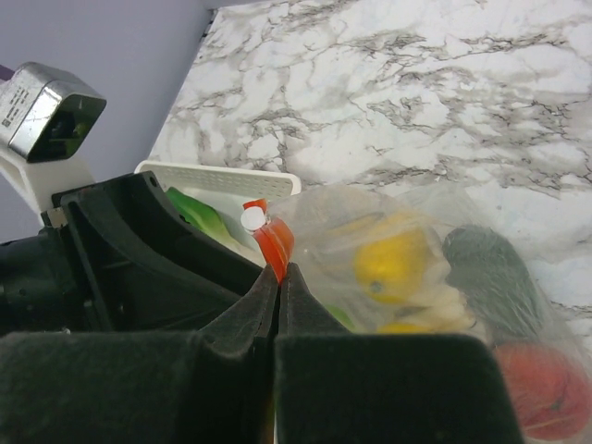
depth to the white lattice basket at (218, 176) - 45.3 centimetres.
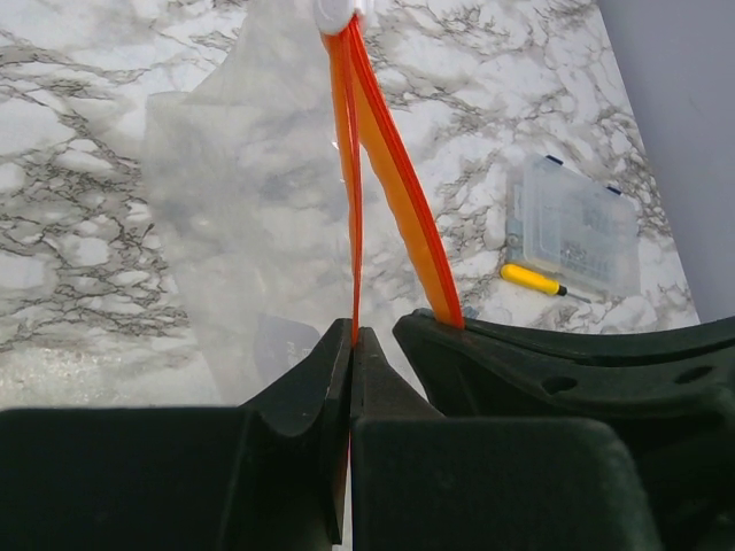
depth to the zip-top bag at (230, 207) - 37.7 centimetres.
